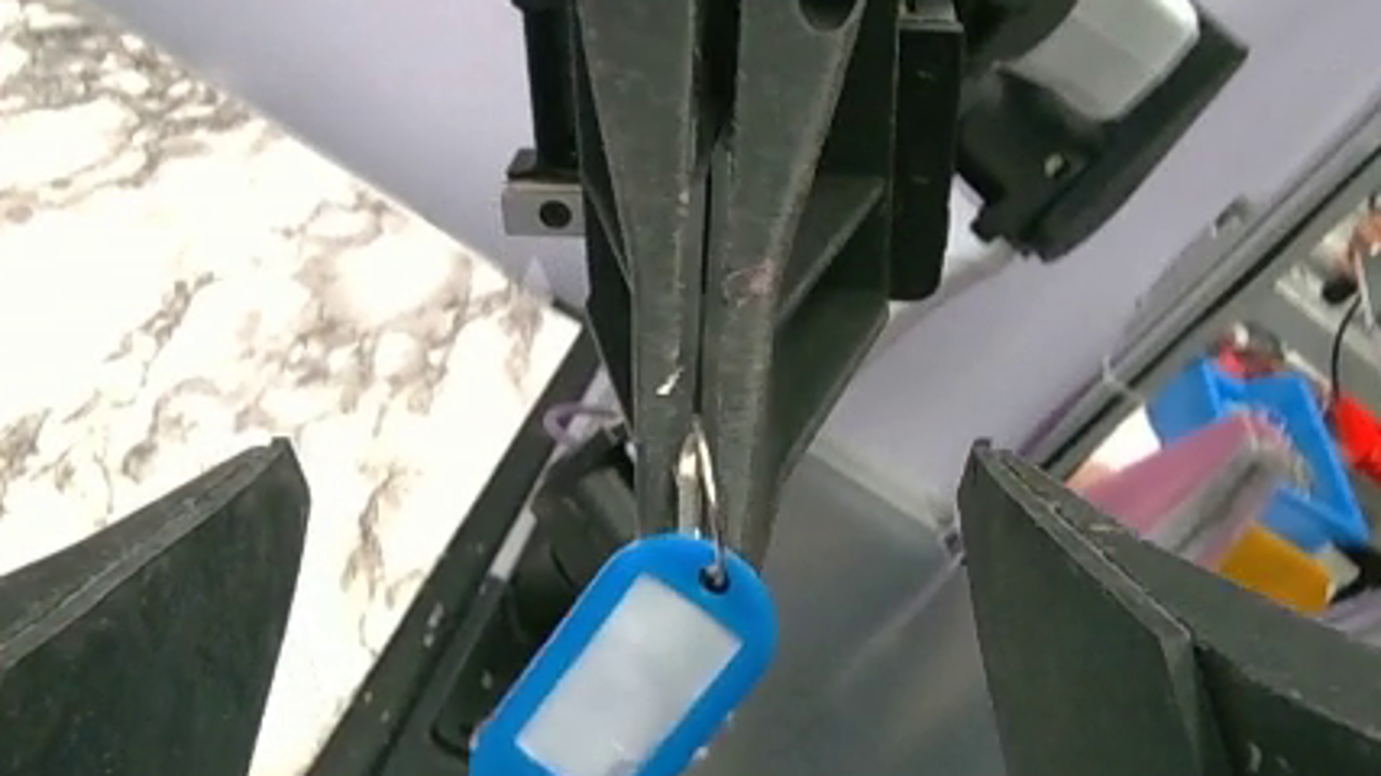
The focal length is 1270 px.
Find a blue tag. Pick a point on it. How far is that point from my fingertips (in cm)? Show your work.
Where the fingertips would meet: pixel (630, 482), depth: about 14.9 cm
Blue tag: pixel (664, 645), depth: about 14.6 cm
Ahead = object depth - fingertip depth = 14.6 - 14.9 = -0.3 cm
Right of the fingertips: about 0.4 cm
Down from the fingertips: about 1.8 cm
Distance = sqrt(ahead^2 + right^2 + down^2) = sqrt((-0.3)^2 + 0.4^2 + 1.8^2) = 1.9 cm
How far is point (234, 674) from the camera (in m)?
0.13
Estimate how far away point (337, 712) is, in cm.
60.6
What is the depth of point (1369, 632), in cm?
80.8
